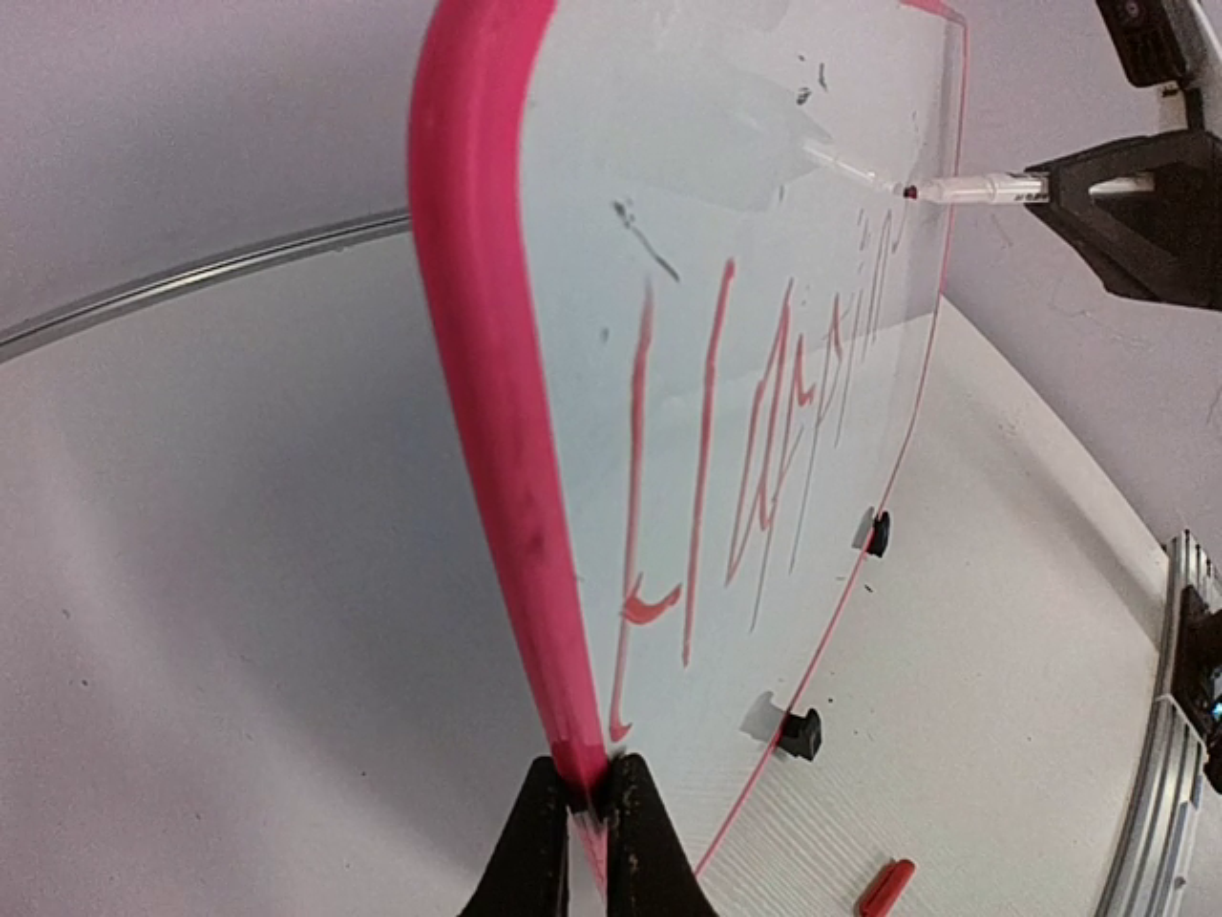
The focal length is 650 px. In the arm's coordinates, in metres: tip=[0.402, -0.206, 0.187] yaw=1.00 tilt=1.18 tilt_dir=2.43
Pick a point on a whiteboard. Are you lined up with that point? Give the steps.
Whiteboard: pixel (684, 339)
Where the gripper would land if lowered straight down: (596, 775)
Error right in the picture ≈ -0.011 m, ignoring height (the point only appears right of the landing spot because of the viewpoint)
Error up in the picture ≈ 0.028 m
Picture right, in the arm's axes = (cos(yaw), sin(yaw)) = (cos(1.00), sin(1.00)) = (0.540, 0.841)
Picture up, in the arm's axes = (-sin(yaw), cos(yaw)) = (-0.841, 0.540)
Move = error right × picture right + error up × picture up = -0.011 × (0.540, 0.841) + 0.028 × (-0.841, 0.540) = (-0.029, 0.006) m
Goal = tip + move = (0.402, -0.206) + (-0.029, 0.006) = (0.373, -0.200) m
Distance to move = √((-0.029)² + 0.006²) = 0.030 m
Lined up (within 0.02 m)? 0.030 ≥ 0.02, so no
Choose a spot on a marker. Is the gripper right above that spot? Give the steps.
Marker: pixel (1003, 186)
Where the gripper would land if lowered straight down: (596, 775)
Error right in the picture ≈ 0.114 m
Error up in the picture ≈ 0.150 m
Picture right, in the arm's axes = (cos(yaw), sin(yaw)) = (cos(1.00), sin(1.00)) = (0.540, 0.841)
Picture up, in the arm's axes = (-sin(yaw), cos(yaw)) = (-0.841, 0.540)
Move = error right × picture right + error up × picture up = 0.114 × (0.540, 0.841) + 0.150 × (-0.841, 0.540) = (-0.065, 0.177) m
Goal = tip + move = (0.402, -0.206) + (-0.065, 0.177) = (0.337, -0.029) m
Distance to move = √((-0.065)² + 0.177²) = 0.189 m
Lined up (within 0.02 m)? 0.189 ≥ 0.02, so no
